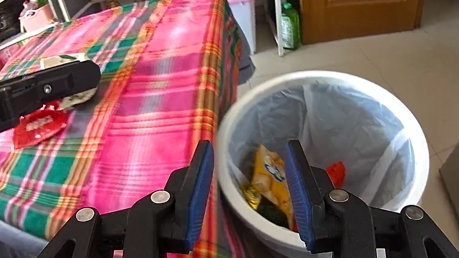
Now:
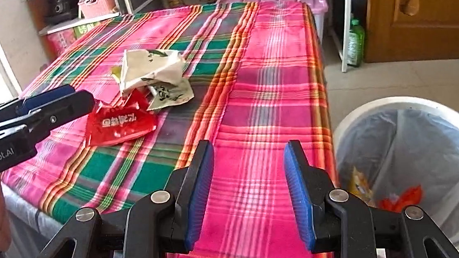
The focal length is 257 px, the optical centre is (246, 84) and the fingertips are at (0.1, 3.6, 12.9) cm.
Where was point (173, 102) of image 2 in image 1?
[79, 101]
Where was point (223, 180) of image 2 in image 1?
[109, 165]
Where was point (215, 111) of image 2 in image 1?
[112, 104]
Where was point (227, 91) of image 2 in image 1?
[125, 84]
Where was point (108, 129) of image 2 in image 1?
[31, 132]
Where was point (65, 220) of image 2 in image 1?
[2, 217]
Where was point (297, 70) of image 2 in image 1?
[190, 57]
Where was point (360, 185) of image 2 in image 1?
[272, 165]
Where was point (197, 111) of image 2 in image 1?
[97, 106]
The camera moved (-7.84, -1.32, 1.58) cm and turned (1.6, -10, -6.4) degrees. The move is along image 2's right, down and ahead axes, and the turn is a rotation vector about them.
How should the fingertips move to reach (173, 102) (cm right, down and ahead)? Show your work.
In image 1: (79, 101)
Lens distortion: too large to triangulate
Estimated depth ≈ 29.9 cm
Right of the camera ≈ -8.7 cm
Down from the camera ≈ 2.2 cm
Offset = (right, down, depth) - fingertips = (-8.7, 2.2, 29.9) - (0.1, 3.6, 12.9) = (-8.8, -1.4, 17.0) cm
Between the fingers? no
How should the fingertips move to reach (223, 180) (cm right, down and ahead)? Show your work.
In image 1: (109, 165)
Lens distortion: too large to triangulate
Estimated depth ≈ 21.0 cm
Right of the camera ≈ -2.0 cm
Down from the camera ≈ 8.3 cm
Offset = (right, down, depth) - fingertips = (-2.0, 8.3, 21.0) - (0.1, 3.6, 12.9) = (-2.1, 4.7, 8.1) cm
Between the fingers? no
